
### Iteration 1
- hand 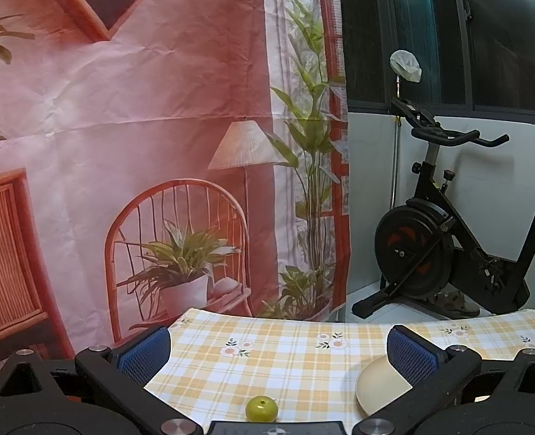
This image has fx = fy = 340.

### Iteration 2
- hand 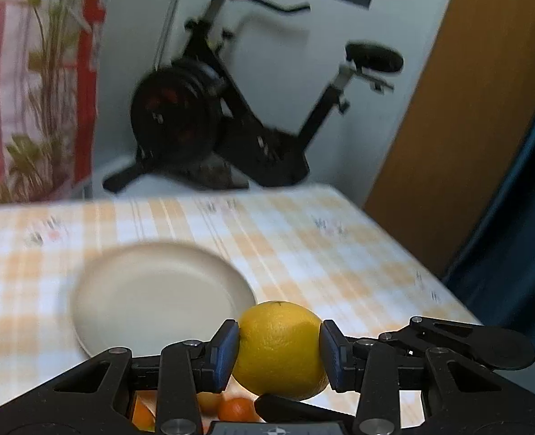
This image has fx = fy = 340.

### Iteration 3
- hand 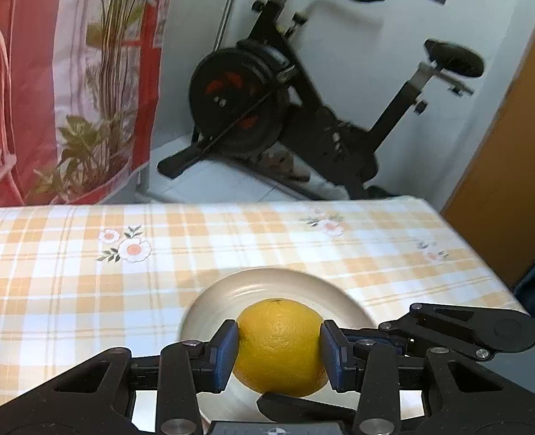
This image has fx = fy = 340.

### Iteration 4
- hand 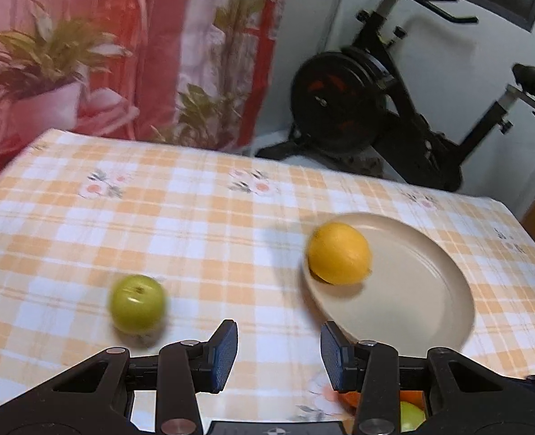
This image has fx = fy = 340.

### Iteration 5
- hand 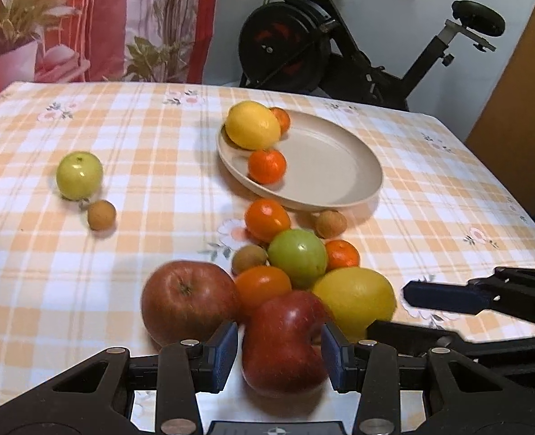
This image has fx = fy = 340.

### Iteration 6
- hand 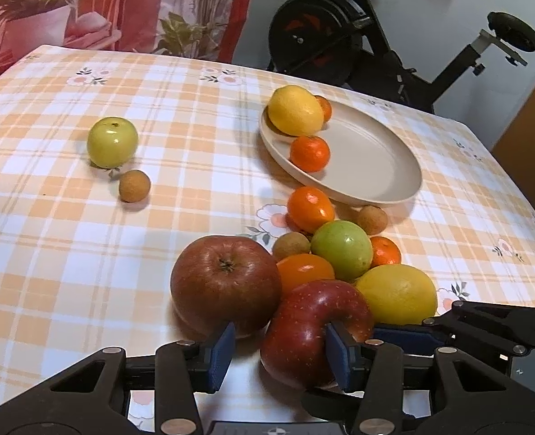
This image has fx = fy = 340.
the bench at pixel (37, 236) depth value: 21.6 centimeters
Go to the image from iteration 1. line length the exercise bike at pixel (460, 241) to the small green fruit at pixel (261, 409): 125.7 centimeters
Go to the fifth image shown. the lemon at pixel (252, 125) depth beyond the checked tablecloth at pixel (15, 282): 14.9 centimeters
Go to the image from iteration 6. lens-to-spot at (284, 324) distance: 15.7 centimeters
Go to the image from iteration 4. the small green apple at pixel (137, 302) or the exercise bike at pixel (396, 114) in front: the small green apple
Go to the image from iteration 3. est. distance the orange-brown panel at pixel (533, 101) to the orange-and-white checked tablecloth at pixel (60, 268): 95.1 centimeters
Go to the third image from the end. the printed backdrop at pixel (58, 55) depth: 43.1 centimeters
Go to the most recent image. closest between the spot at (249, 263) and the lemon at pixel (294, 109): the spot at (249, 263)
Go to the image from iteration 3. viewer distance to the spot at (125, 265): 33.9 centimeters
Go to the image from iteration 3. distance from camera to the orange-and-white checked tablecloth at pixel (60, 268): 31.1 centimeters
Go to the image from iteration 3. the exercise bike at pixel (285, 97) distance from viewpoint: 122.3 centimeters
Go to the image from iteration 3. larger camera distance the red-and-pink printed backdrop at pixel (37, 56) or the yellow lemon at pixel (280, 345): the red-and-pink printed backdrop
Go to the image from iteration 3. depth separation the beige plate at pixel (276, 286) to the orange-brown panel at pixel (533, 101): 23.5 centimeters
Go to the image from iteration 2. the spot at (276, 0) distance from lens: 127.3 centimeters
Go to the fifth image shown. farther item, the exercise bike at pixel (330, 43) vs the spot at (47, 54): the exercise bike at pixel (330, 43)
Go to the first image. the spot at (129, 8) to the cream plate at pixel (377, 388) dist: 89.1 centimeters
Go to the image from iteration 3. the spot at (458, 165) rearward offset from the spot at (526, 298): 47.7 centimeters
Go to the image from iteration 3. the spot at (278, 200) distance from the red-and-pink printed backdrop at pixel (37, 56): 107.9 centimeters
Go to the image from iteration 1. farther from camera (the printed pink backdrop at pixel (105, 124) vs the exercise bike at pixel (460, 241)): the exercise bike
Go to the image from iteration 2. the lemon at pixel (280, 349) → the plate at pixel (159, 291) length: 24.9 centimeters
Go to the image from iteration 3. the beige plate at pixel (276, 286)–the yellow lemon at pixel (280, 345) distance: 20.1 centimeters
